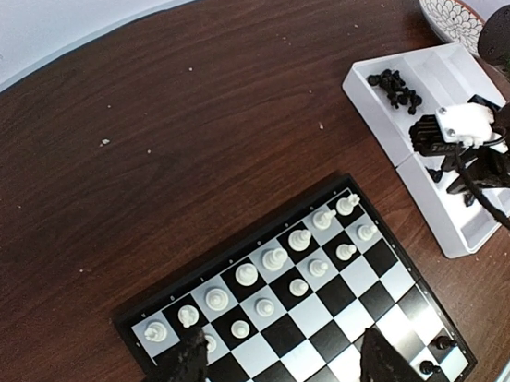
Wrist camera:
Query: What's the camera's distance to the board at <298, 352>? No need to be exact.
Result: 0.25 m.
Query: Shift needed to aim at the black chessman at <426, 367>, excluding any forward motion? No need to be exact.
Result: Right: 0.15 m, then down: 0.20 m.
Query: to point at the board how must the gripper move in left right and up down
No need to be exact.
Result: Right: 0.01 m, then down: 0.16 m.
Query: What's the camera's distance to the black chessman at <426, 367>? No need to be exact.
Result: 0.26 m.
